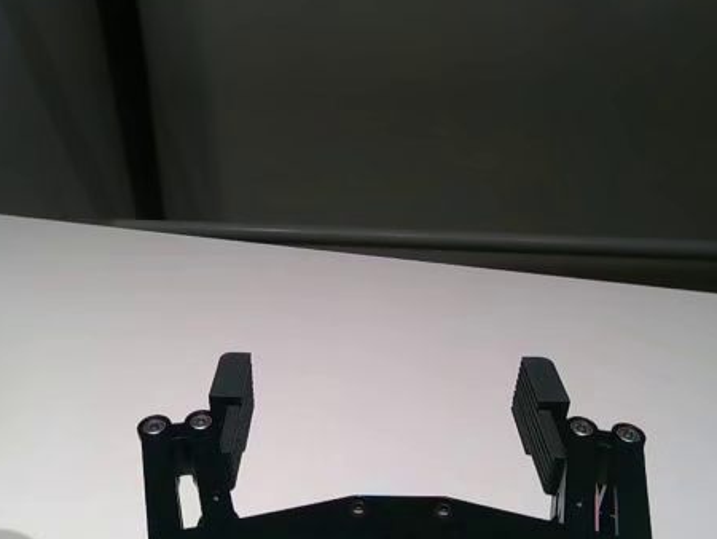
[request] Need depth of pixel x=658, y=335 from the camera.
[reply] 38.7 cm, roughly.
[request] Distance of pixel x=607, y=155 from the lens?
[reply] Depth: 90.1 cm.
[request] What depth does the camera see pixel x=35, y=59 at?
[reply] I'd estimate 74.5 cm.
